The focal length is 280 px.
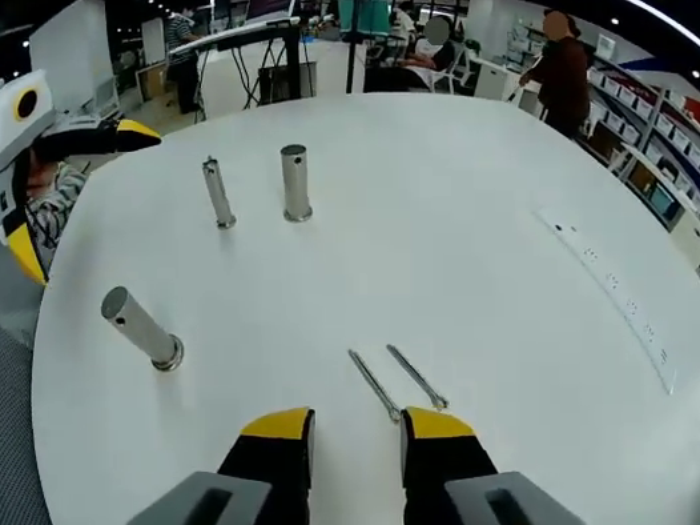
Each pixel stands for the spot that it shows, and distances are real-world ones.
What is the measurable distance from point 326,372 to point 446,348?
7.8 centimetres

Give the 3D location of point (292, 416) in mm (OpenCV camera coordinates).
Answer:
(-22, 59, 96)

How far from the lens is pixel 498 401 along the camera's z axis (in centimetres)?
14.5

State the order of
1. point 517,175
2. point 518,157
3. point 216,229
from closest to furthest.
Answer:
point 216,229 < point 517,175 < point 518,157

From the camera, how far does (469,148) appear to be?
38.3 centimetres

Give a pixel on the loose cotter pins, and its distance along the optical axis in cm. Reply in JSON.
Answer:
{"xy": [375, 383], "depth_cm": 15.2}

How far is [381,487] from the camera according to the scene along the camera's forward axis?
112 millimetres

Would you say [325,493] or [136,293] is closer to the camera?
[325,493]

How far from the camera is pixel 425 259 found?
0.220 metres

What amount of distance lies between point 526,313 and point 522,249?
0.078 m

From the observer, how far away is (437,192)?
287 mm

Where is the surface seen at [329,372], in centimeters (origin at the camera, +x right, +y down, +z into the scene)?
(-1.2, 6.4, 15.5)

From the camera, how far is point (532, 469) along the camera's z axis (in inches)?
4.40

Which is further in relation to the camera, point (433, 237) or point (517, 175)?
point (517, 175)

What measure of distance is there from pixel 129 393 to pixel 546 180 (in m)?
0.559

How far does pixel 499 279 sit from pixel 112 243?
37.3 cm

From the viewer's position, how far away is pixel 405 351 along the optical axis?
0.167 meters

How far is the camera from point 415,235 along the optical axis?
0.238m
